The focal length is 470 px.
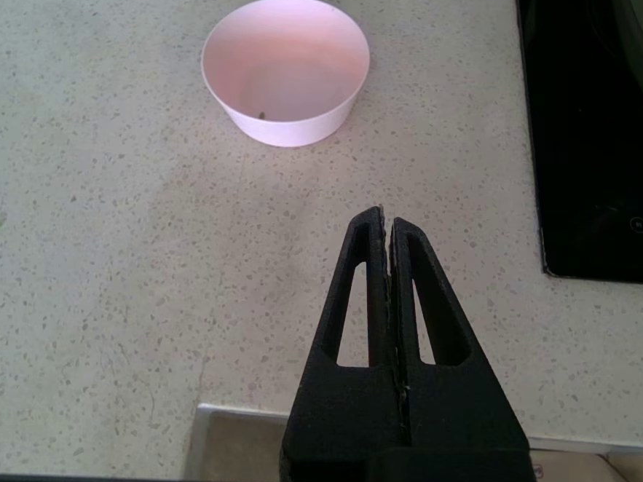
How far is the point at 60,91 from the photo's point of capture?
0.370m

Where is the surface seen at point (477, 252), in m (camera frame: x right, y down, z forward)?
(0.100, 0.007, 0.299)

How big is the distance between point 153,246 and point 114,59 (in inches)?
6.90

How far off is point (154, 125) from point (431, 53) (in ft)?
0.722

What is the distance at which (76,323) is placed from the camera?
0.288 metres

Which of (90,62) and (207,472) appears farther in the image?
(90,62)

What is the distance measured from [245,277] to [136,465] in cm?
11.9

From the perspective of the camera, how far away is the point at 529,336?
0.902ft

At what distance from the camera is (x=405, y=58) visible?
37.1 cm

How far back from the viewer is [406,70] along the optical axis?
1.201ft

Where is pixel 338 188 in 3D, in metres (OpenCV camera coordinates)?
(0.012, -0.035, 0.323)

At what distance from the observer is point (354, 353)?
275 mm

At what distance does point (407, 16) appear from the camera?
1.282 feet

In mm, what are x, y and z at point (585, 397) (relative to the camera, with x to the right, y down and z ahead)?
(148, 88, 259)

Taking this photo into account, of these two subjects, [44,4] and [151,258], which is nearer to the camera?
[151,258]

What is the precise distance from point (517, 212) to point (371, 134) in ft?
0.376

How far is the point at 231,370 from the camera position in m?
0.273

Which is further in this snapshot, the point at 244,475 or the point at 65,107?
the point at 65,107

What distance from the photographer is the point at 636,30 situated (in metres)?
0.343

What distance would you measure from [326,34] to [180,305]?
0.221 meters

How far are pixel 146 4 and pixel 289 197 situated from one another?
0.770ft
